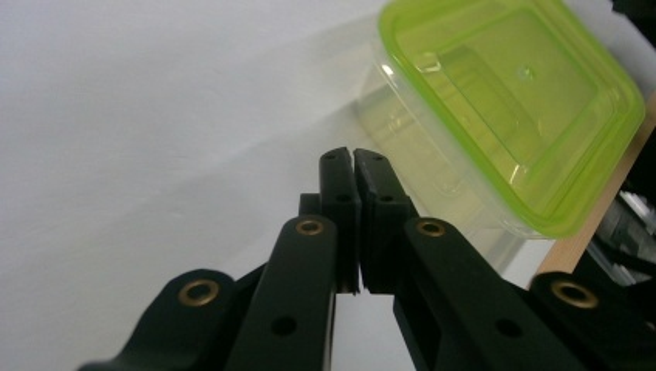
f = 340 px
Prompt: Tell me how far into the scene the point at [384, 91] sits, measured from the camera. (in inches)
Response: 7.1 in from the camera.

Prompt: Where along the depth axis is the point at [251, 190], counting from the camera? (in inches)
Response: Its depth is about 5.2 in.

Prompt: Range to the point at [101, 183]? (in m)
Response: The point at [101, 183] sits about 0.112 m away.

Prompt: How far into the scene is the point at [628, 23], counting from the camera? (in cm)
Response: 37.2 cm.

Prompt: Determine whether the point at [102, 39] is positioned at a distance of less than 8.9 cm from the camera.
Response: nope

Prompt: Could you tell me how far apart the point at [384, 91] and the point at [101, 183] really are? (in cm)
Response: Looks like 13.6 cm.

